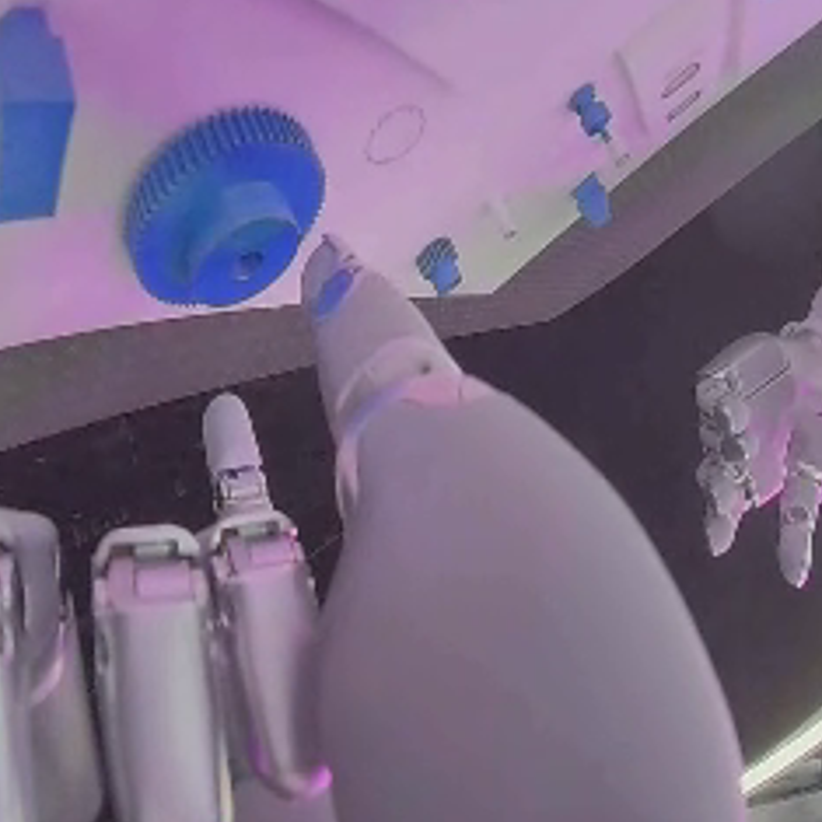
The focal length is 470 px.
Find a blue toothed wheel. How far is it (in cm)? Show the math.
Location: (225, 201)
Edges: (225, 113), (225, 306)
Apparent size = 306 - 113 = 193 px
Physical size: about 4.6 cm
Depth = focal length * physical size / apparent size = 470 * 4.6 / 193 = 11.2 cm
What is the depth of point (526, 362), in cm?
98.6
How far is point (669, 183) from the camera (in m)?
0.36
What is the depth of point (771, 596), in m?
0.86
